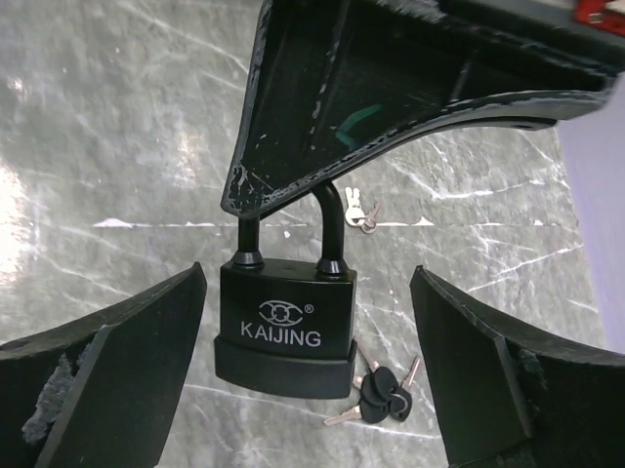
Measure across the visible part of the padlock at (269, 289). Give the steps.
Real span: about 5.1 cm
Endpoints: (220, 289), (354, 291)
Span in pixels = sqrt((354 - 220)^2 + (291 - 289)^2) = 134 px
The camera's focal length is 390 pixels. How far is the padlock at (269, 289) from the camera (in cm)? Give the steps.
Distance from the camera = focal length * real span / span in pixels = 390 * 5.1 / 134 = 14.8 cm
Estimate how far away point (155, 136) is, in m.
0.314
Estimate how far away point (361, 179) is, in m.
0.396
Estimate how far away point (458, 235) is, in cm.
43.8
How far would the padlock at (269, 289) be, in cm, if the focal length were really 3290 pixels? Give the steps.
Distance from the camera = focal length * real span / span in pixels = 3290 * 5.1 / 134 = 125.2 cm
